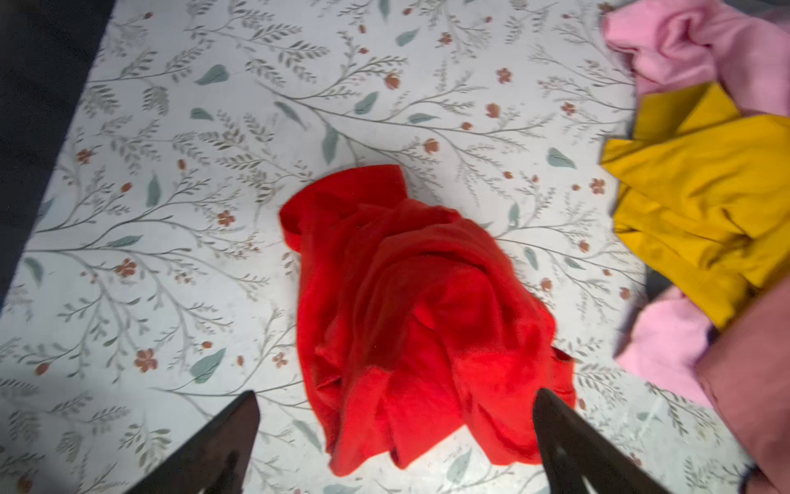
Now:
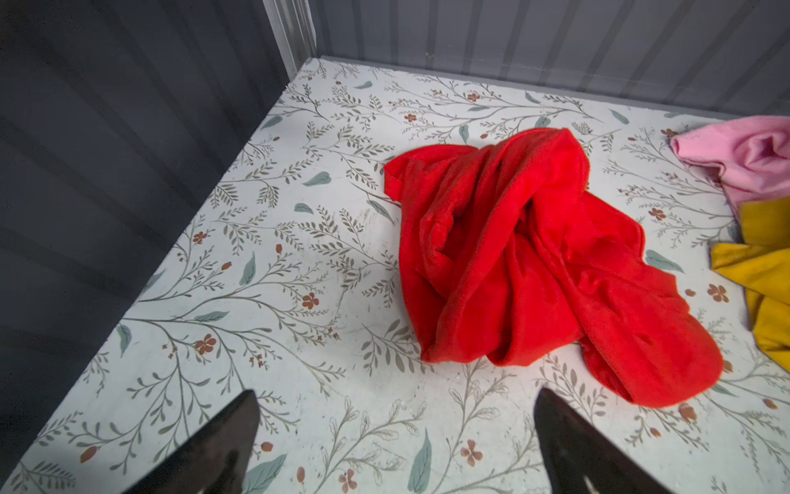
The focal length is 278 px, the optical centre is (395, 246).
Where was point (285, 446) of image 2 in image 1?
[223, 342]
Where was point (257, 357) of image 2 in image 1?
[182, 275]
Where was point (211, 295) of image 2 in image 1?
[118, 220]
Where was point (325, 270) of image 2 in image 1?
[237, 185]
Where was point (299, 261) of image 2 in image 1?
[207, 177]
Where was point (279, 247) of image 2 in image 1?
[182, 163]
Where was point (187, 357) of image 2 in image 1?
[111, 281]
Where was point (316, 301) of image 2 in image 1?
[232, 219]
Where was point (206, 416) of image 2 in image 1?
[145, 328]
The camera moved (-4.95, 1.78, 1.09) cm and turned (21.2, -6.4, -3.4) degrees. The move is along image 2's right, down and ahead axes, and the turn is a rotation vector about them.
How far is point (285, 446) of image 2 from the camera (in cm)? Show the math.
Same point in image 1: (223, 342)
Lens distortion: small, but non-square pixels can throw off triangulation
Depth ~ 20.0 cm
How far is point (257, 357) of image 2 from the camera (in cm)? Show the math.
Same point in image 1: (182, 275)
Lens distortion: small
Without the rotation = (182, 275) rotated by (-21.2, 6.4, 3.4) degrees = (205, 369)
Disparity in x = 205 - 257 = -52 px
Pixels from centre = 205 - 395 = -190 px
Depth = (focal length * move right - pixels from centre * move ahead) / disparity = (278 * (-4.95) - (-190) * 1.09) / (-52) = (-1376.1 - (-207.1)) / (-52) = -1169 / (-52) = 22.5 cm
